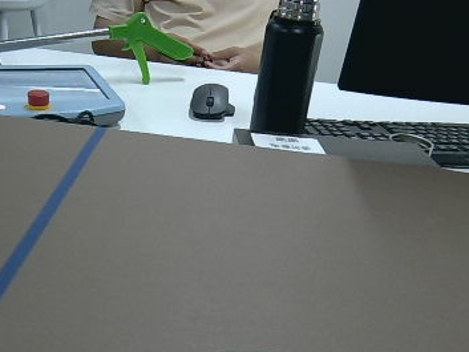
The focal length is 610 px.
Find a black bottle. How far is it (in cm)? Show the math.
Pixel: (292, 33)
Edge pixels: (261, 53), (316, 63)
Apparent size = √((316 - 261)² + (63 - 53)²) = 56 px
Real size ≈ 6.7 cm
Depth = focal length × real size / apparent size = 610 × 6.7 / 56 = 73.0 cm
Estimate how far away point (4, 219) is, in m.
0.412
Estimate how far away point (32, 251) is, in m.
0.381
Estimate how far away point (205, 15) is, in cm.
147.5
